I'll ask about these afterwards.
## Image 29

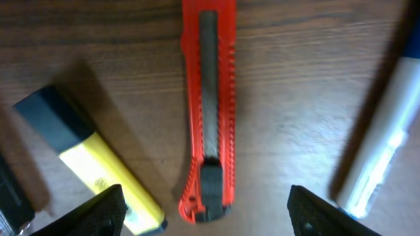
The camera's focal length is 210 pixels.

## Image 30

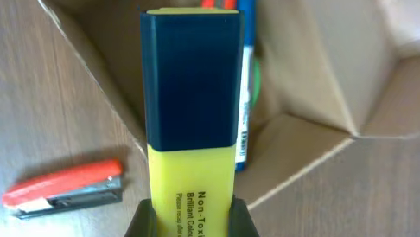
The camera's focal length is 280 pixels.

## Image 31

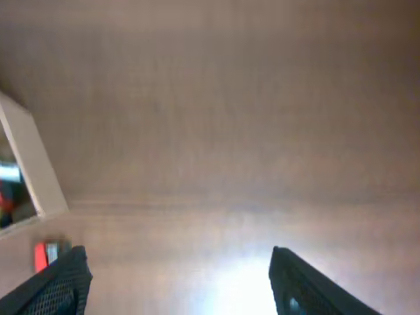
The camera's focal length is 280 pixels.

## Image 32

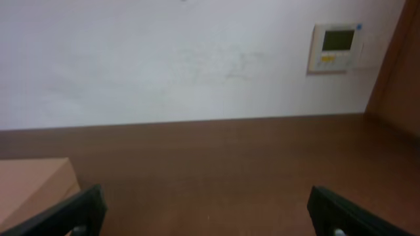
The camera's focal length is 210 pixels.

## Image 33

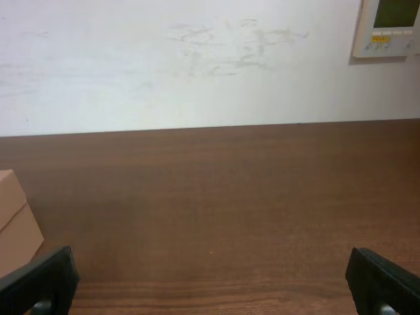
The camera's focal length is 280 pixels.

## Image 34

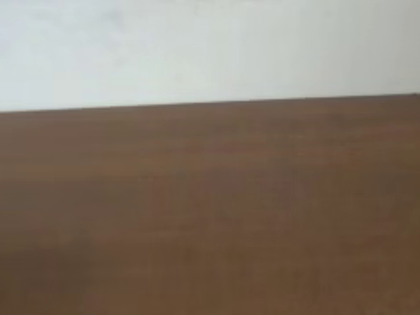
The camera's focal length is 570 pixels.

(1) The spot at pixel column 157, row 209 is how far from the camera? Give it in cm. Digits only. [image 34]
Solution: 44.7
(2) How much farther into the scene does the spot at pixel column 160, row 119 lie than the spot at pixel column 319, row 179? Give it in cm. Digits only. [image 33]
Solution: 18.0
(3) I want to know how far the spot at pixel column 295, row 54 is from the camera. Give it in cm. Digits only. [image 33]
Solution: 56.5
